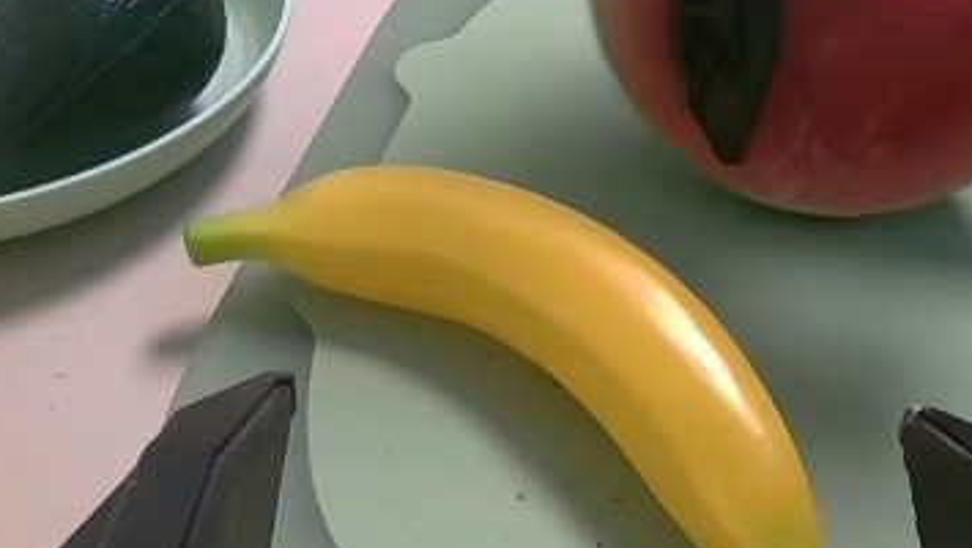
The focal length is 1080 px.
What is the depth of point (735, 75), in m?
0.262
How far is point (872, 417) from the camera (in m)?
0.261
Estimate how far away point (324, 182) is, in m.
0.267
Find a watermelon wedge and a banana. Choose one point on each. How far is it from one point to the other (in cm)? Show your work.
Watermelon wedge: pixel (907, 86), depth ≈ 26.1 cm
Banana: pixel (450, 245), depth ≈ 25.6 cm
Difference across the image ≈ 11.8 cm
Depth difference = 26.1 - 25.6 = 0.5 cm
Total distance = sqrt(difference across the image^2 + depth difference^2) = sqrt(11.8^2 + 0.5^2) = 11.8 cm
